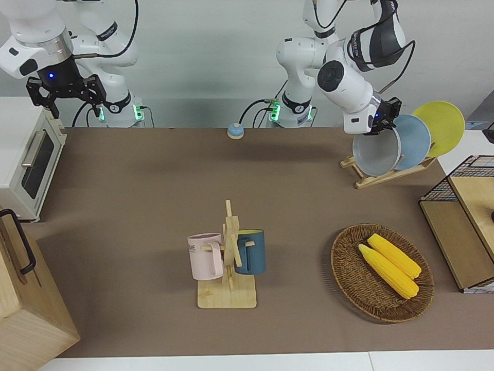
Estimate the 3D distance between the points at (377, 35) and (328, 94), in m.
0.157
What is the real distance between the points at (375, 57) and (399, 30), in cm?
6.9
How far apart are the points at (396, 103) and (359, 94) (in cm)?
19.4
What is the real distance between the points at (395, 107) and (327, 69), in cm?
28.3
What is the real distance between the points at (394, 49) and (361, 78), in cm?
8.6
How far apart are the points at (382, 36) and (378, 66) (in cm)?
7.1
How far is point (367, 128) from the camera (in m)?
0.812
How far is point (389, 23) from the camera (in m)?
0.703
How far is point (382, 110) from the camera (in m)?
0.848
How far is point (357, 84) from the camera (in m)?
0.750
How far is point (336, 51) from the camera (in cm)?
77.4
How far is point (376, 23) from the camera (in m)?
0.724
